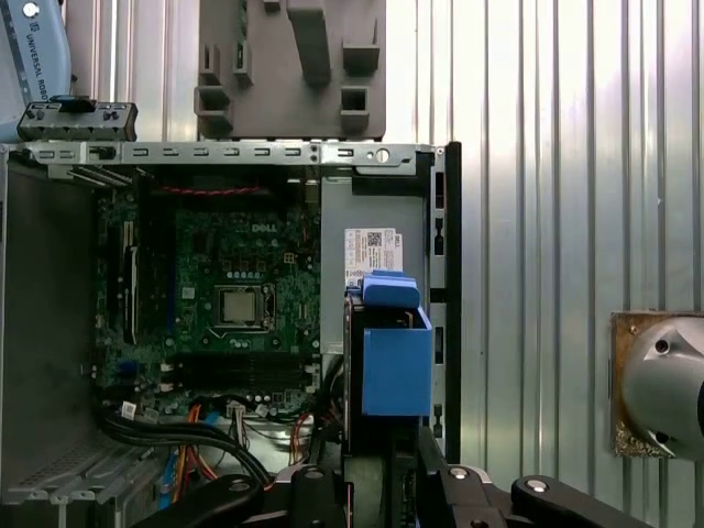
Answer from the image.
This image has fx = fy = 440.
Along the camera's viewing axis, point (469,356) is 48.1 centimetres out.
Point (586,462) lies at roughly 47.9 centimetres from the camera.
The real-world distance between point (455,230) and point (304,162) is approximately 11.9 centimetres.
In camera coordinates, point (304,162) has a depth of 31.0 centimetres.
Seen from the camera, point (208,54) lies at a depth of 46.2 centimetres.
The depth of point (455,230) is 31.1 centimetres.
